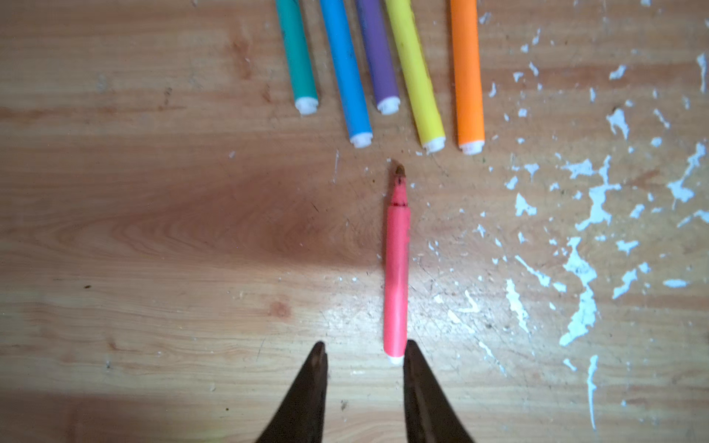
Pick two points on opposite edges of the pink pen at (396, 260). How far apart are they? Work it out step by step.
Actual size ≈ 12.1 cm
Edges: (393, 358), (399, 164)
Size in the image = √((399 - 393)² + (358 - 164)²) = 194 px
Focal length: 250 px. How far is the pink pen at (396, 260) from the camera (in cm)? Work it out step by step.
Distance from the camera = focal length · actual size / size in the image = 250 · 12.1 / 194 = 15.6 cm
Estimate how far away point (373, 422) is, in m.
0.182
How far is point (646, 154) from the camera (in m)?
0.165
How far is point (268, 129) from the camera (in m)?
0.174
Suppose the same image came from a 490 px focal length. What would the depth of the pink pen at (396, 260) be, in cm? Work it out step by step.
Distance from the camera = focal length · actual size / size in the image = 490 · 12.1 / 194 = 30.6 cm
